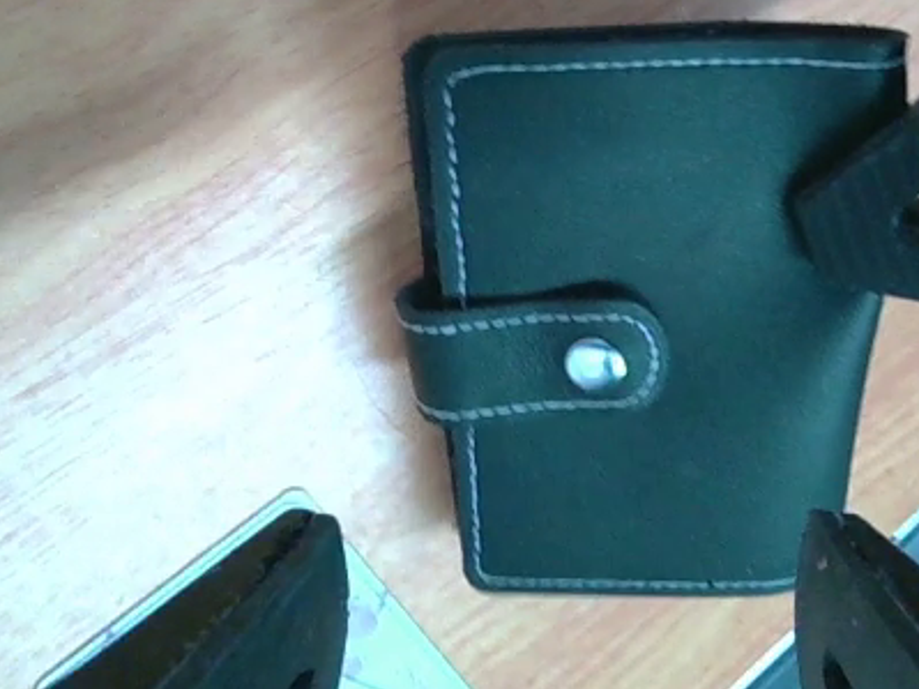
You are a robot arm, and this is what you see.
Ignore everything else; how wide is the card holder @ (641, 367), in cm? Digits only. 8.0
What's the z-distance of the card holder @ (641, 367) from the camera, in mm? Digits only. 151
